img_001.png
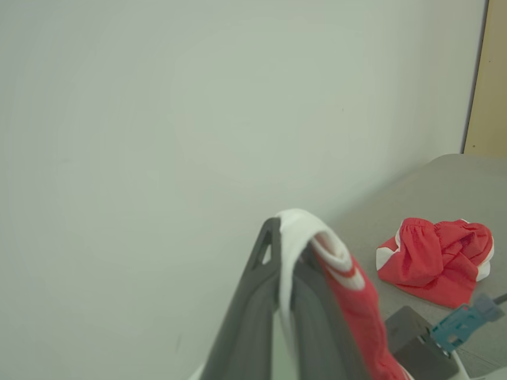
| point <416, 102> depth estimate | 102.4 centimetres |
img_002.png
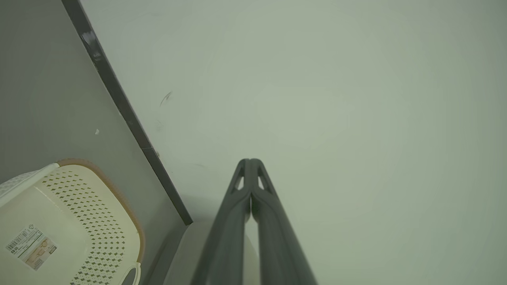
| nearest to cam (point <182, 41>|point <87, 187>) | Point <87, 187> |
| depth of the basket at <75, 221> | 42.0 centimetres |
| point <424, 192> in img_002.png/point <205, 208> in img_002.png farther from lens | Point <205, 208> in img_002.png |
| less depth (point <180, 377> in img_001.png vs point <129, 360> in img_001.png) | Point <129, 360> in img_001.png |
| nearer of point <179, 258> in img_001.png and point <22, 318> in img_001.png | Point <22, 318> in img_001.png |
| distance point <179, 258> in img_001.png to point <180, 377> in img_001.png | 28.1 centimetres |
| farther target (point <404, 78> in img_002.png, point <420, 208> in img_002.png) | Point <420, 208> in img_002.png |
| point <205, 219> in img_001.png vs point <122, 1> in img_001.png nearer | Point <122, 1> in img_001.png |
